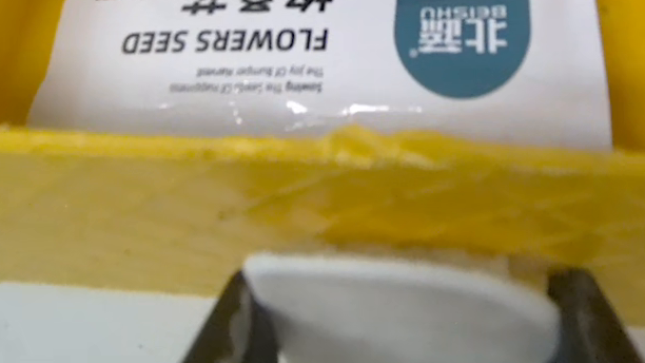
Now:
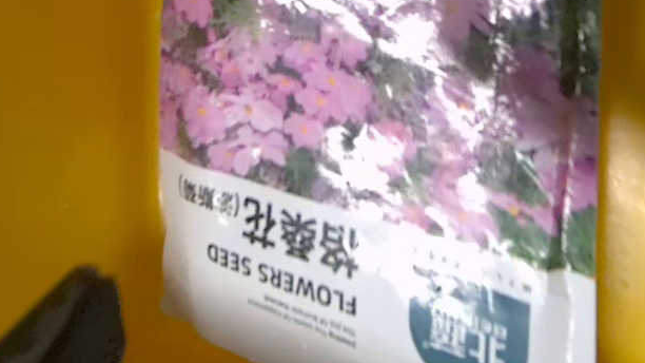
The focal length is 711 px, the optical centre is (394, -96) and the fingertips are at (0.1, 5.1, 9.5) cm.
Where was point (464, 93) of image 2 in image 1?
out of view
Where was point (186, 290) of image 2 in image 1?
[72, 101]
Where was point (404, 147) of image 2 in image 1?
out of view
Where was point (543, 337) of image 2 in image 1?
[543, 6]
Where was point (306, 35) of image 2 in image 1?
out of view
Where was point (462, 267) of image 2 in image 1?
out of view
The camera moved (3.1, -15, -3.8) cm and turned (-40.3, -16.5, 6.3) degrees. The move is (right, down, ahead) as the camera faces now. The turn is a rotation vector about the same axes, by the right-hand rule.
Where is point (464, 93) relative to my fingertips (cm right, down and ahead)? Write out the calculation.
Match in image 1: out of view, so can't triangulate
Estimated depth ≈ 14.1 cm
Right of the camera ≈ 1.4 cm
Down from the camera ≈ 3.5 cm
From the fingertips = (right, down, depth) - fingertips = (1.4, 3.5, 14.1) - (0.1, 5.1, 9.5) = (1.3, -1.6, 4.6) cm
Is that point where the fingertips would close? no
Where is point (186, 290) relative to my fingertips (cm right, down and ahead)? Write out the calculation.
Match in image 1: (72, 101)
Lens distortion: small
Corrected for the turn = (72, 101) rotated by (40.3, 16.5, -6.3) degrees = (288, -399)
Disparity in y = -399 - 290 = -689 px
Pixels from centre = -399 - (-96) = -303 px
Depth = (focal length · move down - pixels from centre · move ahead) / disparity = (711 · (-15) - (-303) · (-3.8)) / (-689) = (-10665 - 1151.4) / (-689) = -11816.4 / (-689) = 17.2 cm
Right of the camera ≈ -5.0 cm
Down from the camera ≈ 8.8 cm
From the fingertips = (right, down, depth) - fingertips = (-5.0, 8.8, 17.2) - (0.1, 5.1, 9.5) = (-5.1, 3.7, 7.7) cm
Is that point where the fingertips would close? no
